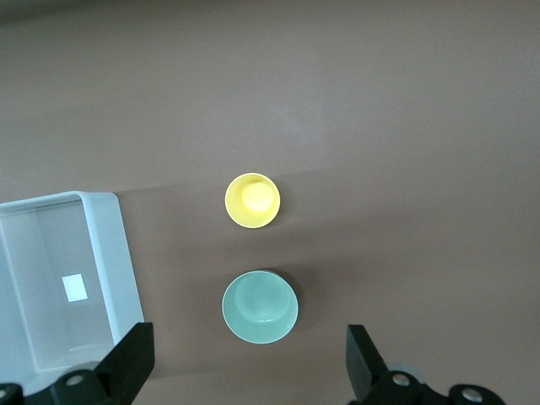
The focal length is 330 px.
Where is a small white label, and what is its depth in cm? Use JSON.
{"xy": [74, 288], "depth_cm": 56.7}
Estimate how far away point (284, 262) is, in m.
0.547
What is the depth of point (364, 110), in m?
0.512
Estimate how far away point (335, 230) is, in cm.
53.7
